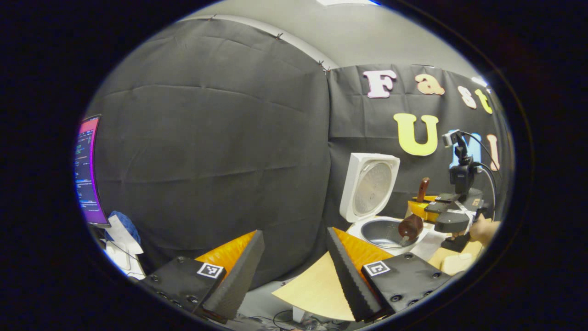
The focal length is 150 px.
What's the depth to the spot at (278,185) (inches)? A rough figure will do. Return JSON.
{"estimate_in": 33}
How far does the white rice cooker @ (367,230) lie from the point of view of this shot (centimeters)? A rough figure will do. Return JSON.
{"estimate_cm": 48}
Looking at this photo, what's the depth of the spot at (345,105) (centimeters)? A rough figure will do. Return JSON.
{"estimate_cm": 115}
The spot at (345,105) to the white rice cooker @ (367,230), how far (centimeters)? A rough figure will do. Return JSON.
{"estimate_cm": 115}
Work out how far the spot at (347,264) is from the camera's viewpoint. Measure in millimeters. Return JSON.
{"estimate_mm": 75}
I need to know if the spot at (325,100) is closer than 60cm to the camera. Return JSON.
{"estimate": false}
